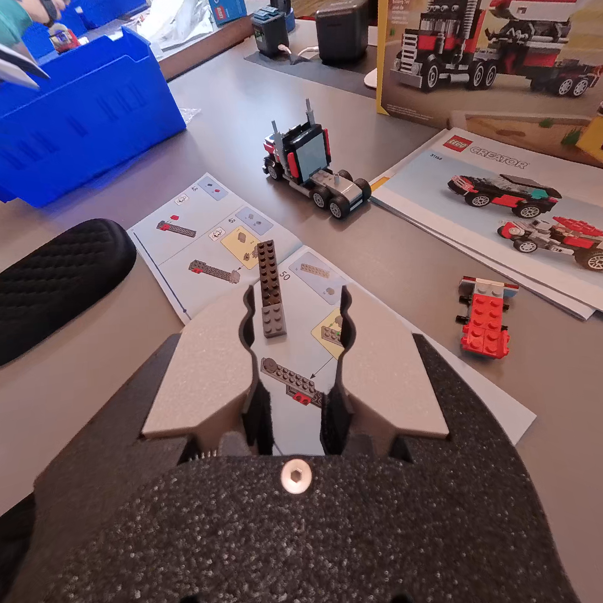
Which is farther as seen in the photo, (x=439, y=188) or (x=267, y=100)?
(x=267, y=100)

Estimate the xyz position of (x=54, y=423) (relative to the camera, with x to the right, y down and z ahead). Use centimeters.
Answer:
(-19.3, 9.6, 19.8)

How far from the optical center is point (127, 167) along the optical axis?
398mm

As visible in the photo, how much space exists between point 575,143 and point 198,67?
0.713 metres

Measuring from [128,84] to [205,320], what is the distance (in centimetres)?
43.6

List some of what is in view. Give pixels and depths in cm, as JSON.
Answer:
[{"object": "grey table", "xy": [375, 248], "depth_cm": 21.7}, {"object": "small red sub-build", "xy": [484, 321], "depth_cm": 15.8}, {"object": "black armrest", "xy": [55, 277], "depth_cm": 26.2}, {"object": "open instruction booklet", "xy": [209, 235], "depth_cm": 27.4}, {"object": "blue bin", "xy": [81, 117], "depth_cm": 33.8}, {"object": "built black-and-red truck cab", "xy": [310, 163], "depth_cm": 24.5}]

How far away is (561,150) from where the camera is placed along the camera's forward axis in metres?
0.214

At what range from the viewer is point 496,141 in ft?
0.803

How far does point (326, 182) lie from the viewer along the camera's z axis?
24.2 centimetres

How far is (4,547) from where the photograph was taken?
0.142 meters

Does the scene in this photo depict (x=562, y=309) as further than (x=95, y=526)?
Yes

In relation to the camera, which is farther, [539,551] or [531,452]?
[531,452]

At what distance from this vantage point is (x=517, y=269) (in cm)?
17.8

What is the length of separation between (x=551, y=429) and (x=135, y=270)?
0.353 m

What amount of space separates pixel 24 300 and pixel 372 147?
1.313ft

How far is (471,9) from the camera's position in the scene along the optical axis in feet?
0.652

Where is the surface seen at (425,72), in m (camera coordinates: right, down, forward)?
(0.123, -0.228, 0.251)

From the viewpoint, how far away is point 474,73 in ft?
0.734
